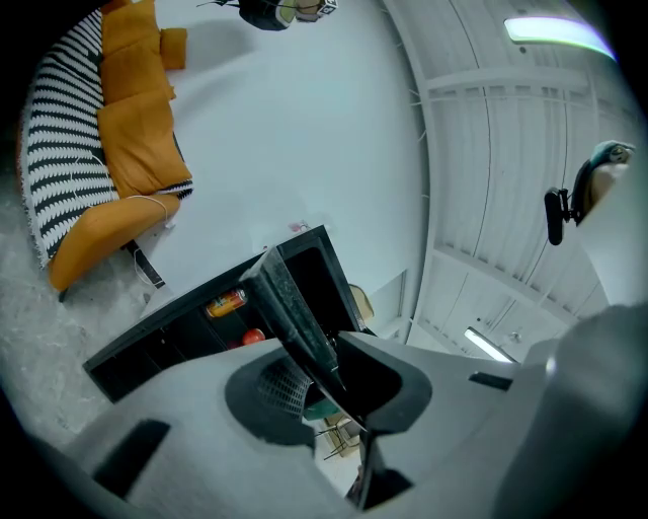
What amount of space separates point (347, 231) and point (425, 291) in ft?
6.74

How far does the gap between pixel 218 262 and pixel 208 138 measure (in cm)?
73.8

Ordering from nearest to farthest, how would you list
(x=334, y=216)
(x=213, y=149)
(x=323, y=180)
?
1. (x=213, y=149)
2. (x=323, y=180)
3. (x=334, y=216)

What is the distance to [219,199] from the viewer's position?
74.4 cm

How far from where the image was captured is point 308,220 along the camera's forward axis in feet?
3.01

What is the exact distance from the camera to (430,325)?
8.946 feet

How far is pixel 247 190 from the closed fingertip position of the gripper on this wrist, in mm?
946

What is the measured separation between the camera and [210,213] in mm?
747

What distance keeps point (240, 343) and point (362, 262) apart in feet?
4.16

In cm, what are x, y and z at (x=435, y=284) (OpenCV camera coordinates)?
(189.5, 44.1, 221.8)

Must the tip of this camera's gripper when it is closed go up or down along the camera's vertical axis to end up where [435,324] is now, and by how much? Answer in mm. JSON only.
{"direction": "down", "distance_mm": 1326}

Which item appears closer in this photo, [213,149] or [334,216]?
[213,149]

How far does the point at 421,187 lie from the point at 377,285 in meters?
1.30

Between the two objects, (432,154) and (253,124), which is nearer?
(253,124)

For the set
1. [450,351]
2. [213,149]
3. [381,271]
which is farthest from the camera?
[450,351]

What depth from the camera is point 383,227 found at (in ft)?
4.75

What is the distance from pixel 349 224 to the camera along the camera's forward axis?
4.065 ft

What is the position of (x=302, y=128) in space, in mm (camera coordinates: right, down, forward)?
(-136, -822, 784)

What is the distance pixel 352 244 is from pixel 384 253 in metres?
0.50

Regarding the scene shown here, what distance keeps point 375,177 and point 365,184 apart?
0.13 meters

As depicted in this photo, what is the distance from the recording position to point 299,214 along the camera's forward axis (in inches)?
39.64

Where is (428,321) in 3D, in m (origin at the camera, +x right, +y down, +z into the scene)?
(2.256, 1.368, 2.755)

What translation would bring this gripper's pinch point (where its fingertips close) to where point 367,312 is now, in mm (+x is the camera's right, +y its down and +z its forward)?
(117, 104, 306)

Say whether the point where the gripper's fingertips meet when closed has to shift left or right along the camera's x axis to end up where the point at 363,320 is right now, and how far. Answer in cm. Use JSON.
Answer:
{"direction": "right", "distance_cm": 10.5}

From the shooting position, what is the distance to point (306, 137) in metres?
0.82

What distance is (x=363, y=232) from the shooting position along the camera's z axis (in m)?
1.35

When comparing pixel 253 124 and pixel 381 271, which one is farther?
pixel 381 271
